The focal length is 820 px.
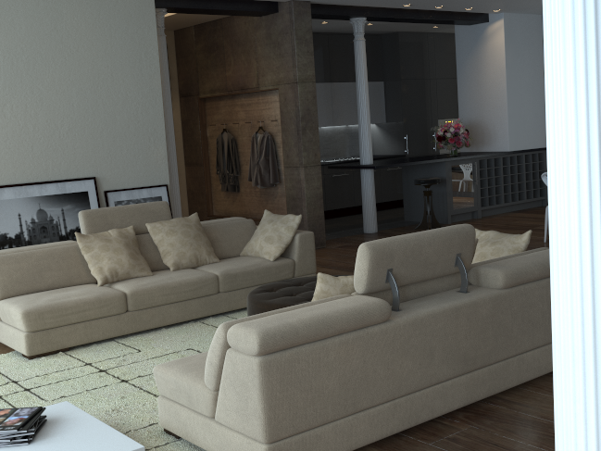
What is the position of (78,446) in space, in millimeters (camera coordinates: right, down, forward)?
(-974, 973, 3712)

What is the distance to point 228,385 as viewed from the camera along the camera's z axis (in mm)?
3641

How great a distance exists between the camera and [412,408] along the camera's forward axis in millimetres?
3956

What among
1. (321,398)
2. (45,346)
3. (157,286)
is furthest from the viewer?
(157,286)

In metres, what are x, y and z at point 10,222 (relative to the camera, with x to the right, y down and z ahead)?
(-2.69, -0.03, 7.84)

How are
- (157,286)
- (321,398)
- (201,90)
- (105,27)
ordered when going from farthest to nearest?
1. (201,90)
2. (105,27)
3. (157,286)
4. (321,398)

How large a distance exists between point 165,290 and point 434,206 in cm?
611

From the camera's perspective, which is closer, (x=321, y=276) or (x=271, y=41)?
(x=321, y=276)

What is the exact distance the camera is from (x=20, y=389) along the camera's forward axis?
17.1ft

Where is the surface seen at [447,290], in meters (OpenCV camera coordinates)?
(0.81, 0.35, 4.46)

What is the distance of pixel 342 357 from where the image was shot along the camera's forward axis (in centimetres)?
368

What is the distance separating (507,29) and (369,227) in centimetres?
373

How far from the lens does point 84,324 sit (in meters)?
6.08

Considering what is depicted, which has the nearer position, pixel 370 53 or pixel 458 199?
pixel 458 199

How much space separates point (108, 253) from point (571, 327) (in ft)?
17.7

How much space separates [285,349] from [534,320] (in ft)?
5.47

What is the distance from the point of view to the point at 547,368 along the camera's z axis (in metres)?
4.58

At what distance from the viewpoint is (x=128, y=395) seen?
490cm

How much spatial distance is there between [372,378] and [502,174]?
29.3ft

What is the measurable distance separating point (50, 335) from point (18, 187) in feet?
8.05

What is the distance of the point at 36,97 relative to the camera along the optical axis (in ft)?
26.2

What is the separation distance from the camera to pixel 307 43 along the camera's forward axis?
983 centimetres

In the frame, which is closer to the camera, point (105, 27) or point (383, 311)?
point (383, 311)
